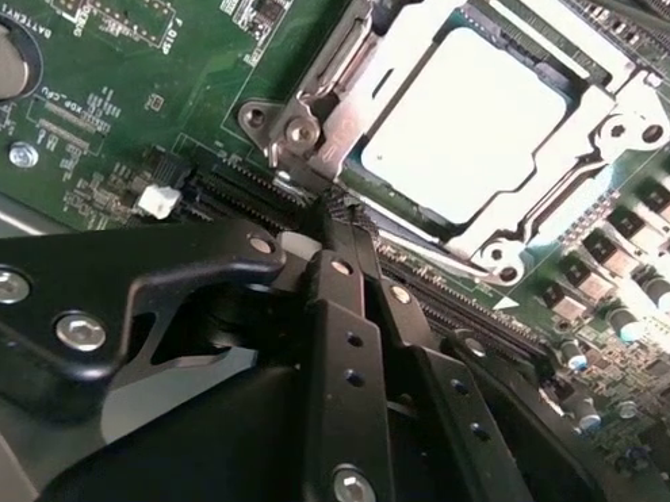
Input: Depth-wise, the lever hinge located at <286, 154> or the spot at <531, 364>: which comes first? Reply in plain English.
Output: The lever hinge located at <286, 154> is nearer the lens.
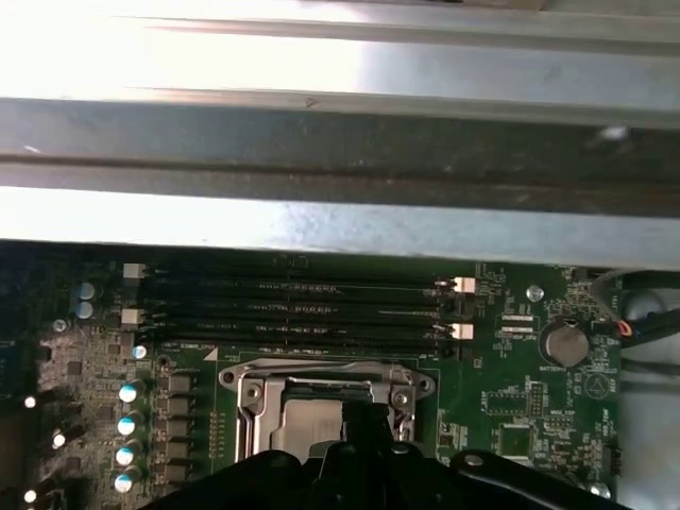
Input: Depth-wise, the spot at <634, 210> or the spot at <661, 303>: which comes first? Reply in plain English.
Output: The spot at <634, 210> is nearer the lens.
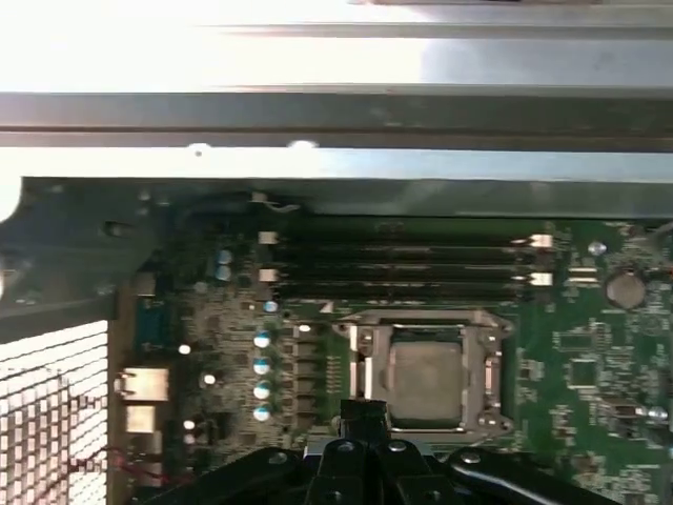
Input: Depth-wise, the spot at <348, 457> or the cpu cover located at <483, 352>: which comes first? Reply in plain English.
Output: The spot at <348, 457> is nearer the lens.
